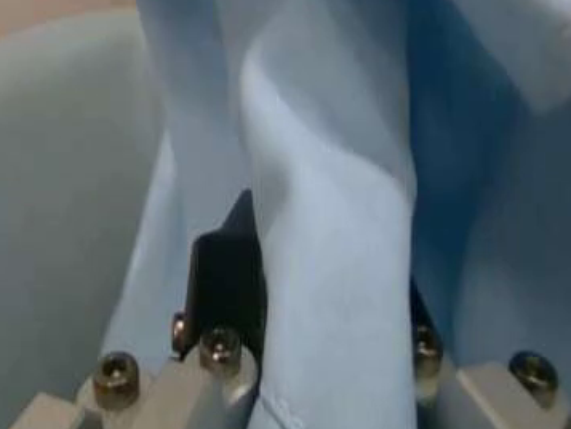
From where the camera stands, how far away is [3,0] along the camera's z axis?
2.278ft

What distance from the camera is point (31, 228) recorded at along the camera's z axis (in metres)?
0.628

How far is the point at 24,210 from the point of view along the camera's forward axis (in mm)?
621

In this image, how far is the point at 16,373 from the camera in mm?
642

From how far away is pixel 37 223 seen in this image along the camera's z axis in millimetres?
628

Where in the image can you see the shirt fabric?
(367, 167)

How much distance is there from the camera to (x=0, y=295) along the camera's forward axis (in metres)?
0.619
